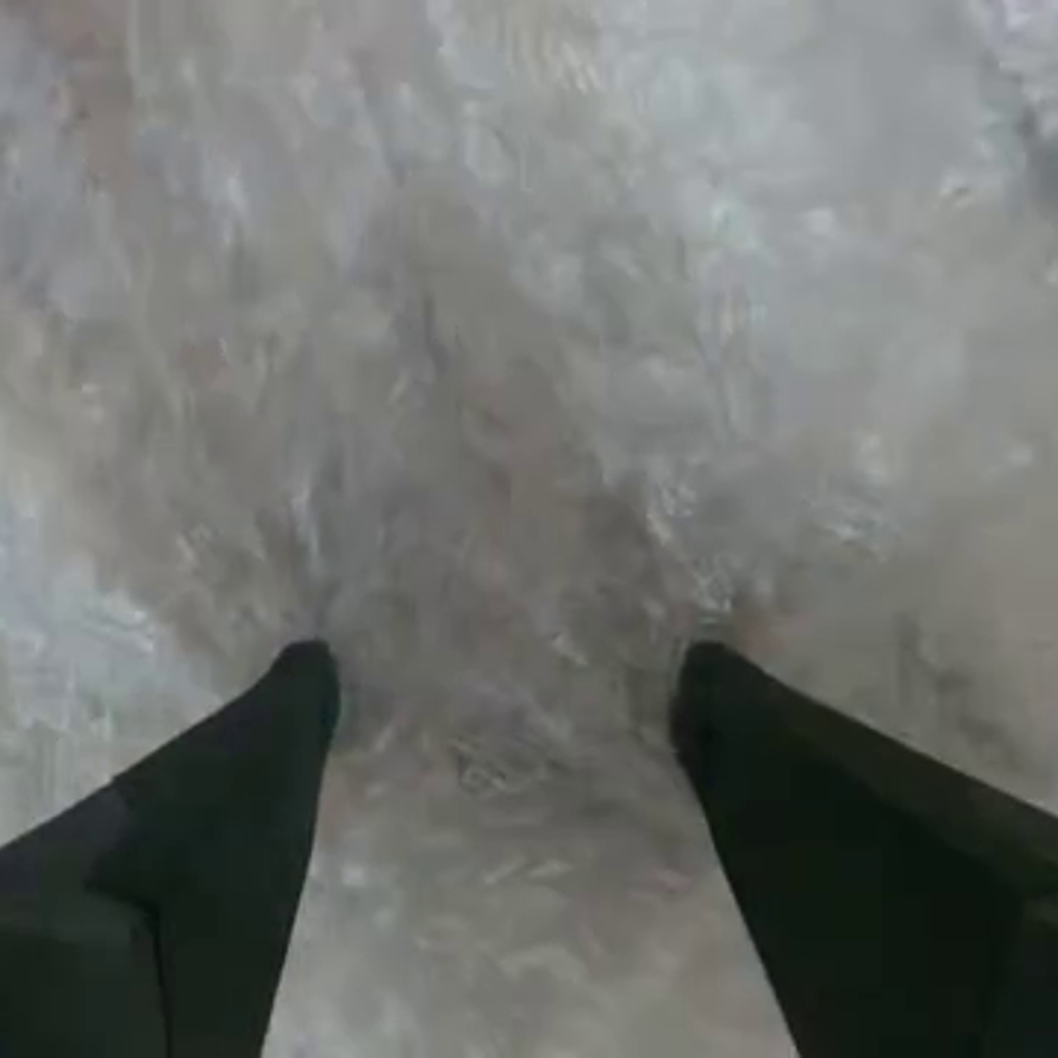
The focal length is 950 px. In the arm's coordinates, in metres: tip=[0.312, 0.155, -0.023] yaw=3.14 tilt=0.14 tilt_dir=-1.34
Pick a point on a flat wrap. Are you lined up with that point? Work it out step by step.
Flat wrap: pixel (483, 733)
Going straight down, the gripper lands at: (507, 695)
Gap right in the image ≈ -0.003 m
Gap up in the image ≈ -0.001 m
Image right, in the arm's axes = (cos(yaw), sin(yaw)) = (cos(3.14), sin(3.14)) = (-1.000, 0.002)
Image up, in the arm's axes = (-sin(yaw), cos(yaw)) = (-0.002, -1.000)
Move = gap right × image right + gap up × image up = -0.003 × (-1.000, 0.002) + (-0.001) × (-0.002, -1.000) = (0.003, 0.001) m
Target = tip + move = (0.312, 0.155) + (0.003, 0.001) = (0.315, 0.156) m
Length of the move = √(0.003² + 0.001²) = 0.003 m
Lined up (within 0.02 m)? 0.003 < 0.02, so yes
